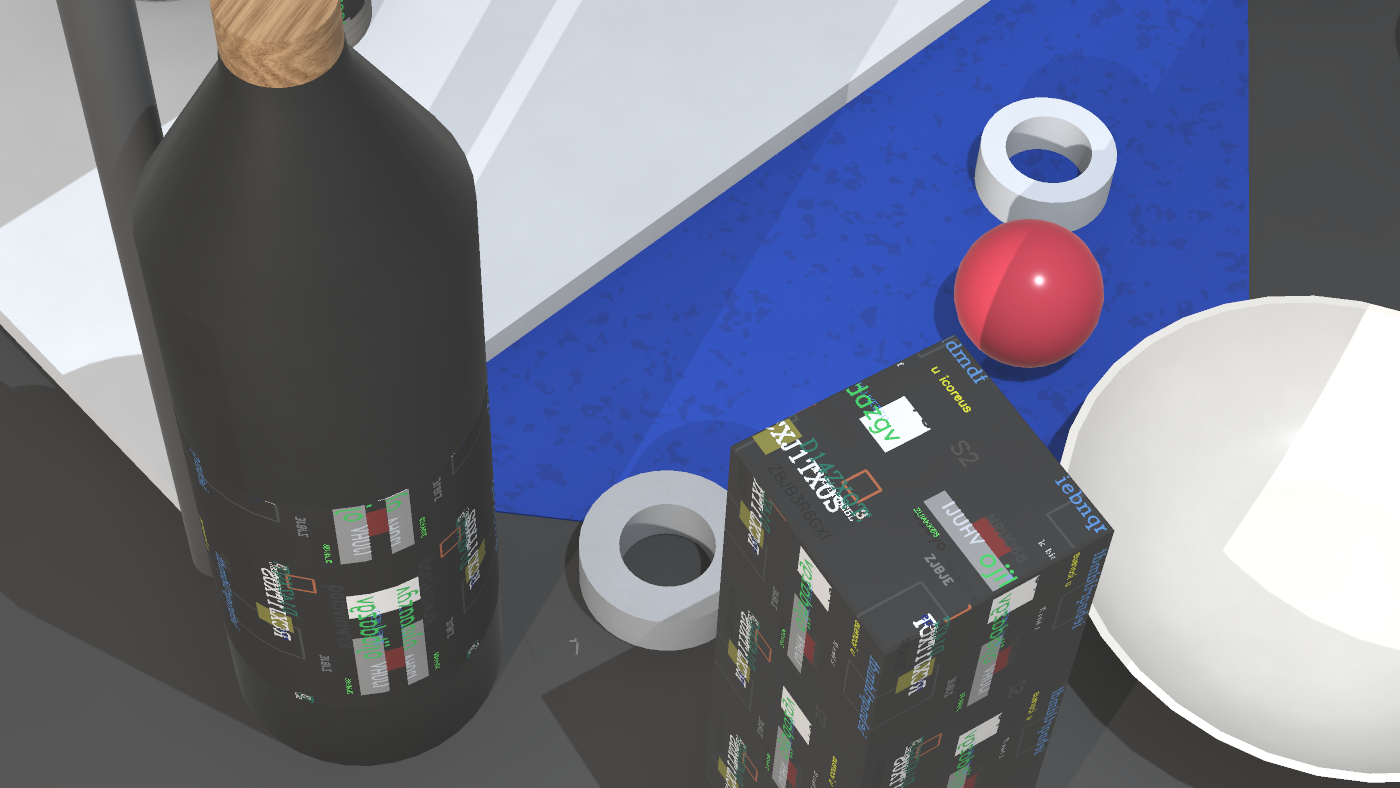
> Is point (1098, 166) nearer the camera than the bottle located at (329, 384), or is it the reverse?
the bottle located at (329, 384)
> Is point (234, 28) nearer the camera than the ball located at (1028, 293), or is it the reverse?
point (234, 28)
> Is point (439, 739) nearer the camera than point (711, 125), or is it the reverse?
point (439, 739)
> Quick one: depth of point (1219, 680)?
86.5 centimetres
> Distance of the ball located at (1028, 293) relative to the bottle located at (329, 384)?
31.2 centimetres
